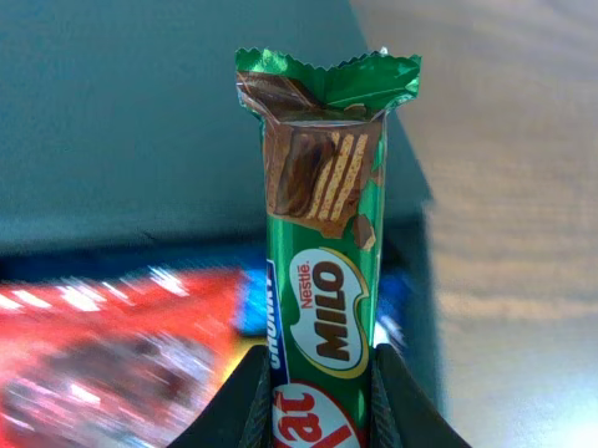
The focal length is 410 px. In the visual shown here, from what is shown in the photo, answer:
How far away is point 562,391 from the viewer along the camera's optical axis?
0.926 ft

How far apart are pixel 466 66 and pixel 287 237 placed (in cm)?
26.6

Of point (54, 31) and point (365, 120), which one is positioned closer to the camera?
point (365, 120)

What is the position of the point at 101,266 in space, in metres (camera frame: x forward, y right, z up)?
(0.174, -0.083, -0.018)

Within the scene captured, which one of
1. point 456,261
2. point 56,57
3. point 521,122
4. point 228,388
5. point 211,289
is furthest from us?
point 521,122

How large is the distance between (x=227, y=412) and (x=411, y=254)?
0.704 ft

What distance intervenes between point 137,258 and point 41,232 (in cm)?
7.2

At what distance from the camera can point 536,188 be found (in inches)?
11.46

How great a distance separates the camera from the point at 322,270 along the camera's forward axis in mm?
78

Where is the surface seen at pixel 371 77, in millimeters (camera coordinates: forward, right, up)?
(77, 14, 28)

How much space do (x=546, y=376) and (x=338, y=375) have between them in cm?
27.5

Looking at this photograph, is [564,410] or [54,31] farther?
[564,410]

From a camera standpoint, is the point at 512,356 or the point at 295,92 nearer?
the point at 295,92

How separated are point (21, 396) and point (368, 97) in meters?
0.153

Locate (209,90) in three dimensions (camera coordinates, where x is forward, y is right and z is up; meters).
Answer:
(0.238, -0.052, 0.078)

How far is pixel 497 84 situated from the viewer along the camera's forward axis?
11.42 inches

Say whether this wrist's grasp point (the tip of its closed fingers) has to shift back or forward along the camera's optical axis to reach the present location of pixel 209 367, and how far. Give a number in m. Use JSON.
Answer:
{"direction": "forward", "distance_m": 0.064}

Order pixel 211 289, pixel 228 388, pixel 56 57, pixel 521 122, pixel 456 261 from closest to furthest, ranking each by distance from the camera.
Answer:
pixel 228 388 → pixel 211 289 → pixel 56 57 → pixel 456 261 → pixel 521 122

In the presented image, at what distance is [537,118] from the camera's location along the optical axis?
0.973ft

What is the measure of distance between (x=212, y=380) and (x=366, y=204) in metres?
0.115

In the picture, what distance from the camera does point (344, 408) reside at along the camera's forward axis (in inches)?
3.14

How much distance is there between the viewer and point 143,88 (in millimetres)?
229

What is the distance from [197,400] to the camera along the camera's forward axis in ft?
0.518

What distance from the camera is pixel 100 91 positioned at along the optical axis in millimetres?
224

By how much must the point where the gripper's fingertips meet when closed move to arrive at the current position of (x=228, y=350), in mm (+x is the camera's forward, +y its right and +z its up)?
(68, -32, -17)

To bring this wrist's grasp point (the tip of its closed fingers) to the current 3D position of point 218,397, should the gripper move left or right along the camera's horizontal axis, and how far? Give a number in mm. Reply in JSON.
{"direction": "left", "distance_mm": 17}

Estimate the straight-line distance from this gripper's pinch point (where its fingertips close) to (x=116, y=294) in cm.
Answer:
9.3
